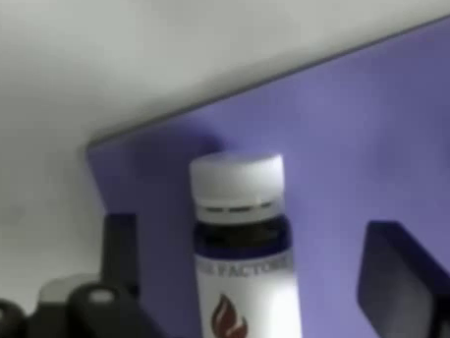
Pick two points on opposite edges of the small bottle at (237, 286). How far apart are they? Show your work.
Physical size ≈ 2.2 cm
Edge pixels: (196, 290), (296, 281)
Apparent size = √((296 − 196)² + (290 − 281)²) = 100 px
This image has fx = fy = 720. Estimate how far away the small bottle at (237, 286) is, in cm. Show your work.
Distance = focal length × physical size / apparent size = 720 × 2.2 / 100 = 15.8 cm
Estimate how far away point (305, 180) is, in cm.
17.9
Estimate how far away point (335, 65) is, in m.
0.17
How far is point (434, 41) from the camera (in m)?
0.17
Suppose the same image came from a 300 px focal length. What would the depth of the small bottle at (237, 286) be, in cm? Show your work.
Distance = focal length × physical size / apparent size = 300 × 2.2 / 100 = 6.6 cm
